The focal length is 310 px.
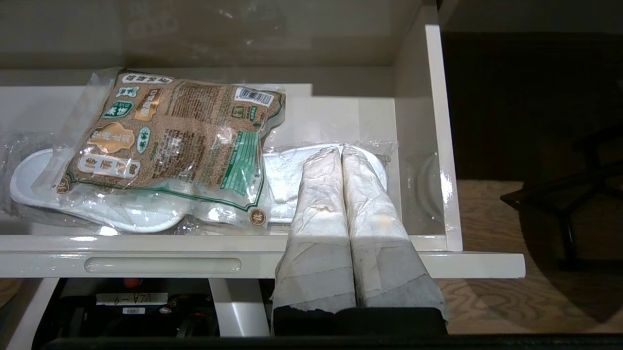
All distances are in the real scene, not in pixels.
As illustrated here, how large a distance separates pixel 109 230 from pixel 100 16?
27.1 centimetres

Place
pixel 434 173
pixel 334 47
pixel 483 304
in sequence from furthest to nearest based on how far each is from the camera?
1. pixel 483 304
2. pixel 334 47
3. pixel 434 173

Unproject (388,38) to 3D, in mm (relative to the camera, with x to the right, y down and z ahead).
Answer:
(102, -189, 430)

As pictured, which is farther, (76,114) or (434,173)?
(76,114)

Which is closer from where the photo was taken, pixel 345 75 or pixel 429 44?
pixel 429 44

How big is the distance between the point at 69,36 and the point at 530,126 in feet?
3.53

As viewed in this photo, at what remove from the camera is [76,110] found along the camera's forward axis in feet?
1.50

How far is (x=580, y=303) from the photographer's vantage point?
0.84 meters

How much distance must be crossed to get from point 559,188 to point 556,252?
0.25 meters

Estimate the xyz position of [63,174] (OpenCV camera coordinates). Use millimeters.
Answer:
(-325, -3, 406)

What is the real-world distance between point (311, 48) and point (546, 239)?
832mm

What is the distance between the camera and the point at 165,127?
42.5 cm

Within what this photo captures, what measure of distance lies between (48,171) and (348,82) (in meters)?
0.45

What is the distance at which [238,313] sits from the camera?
0.56 metres

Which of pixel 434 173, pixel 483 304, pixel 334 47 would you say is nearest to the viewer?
pixel 434 173

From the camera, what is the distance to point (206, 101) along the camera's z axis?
1.450 feet

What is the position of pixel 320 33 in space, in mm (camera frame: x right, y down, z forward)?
(8, -190, 418)

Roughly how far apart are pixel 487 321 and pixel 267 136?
29.45 inches

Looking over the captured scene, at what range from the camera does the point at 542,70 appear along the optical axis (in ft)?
3.12

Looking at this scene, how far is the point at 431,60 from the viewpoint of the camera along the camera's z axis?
342 mm

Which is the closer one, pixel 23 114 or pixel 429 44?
pixel 429 44

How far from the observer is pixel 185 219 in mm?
409

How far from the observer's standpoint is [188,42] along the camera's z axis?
442 millimetres
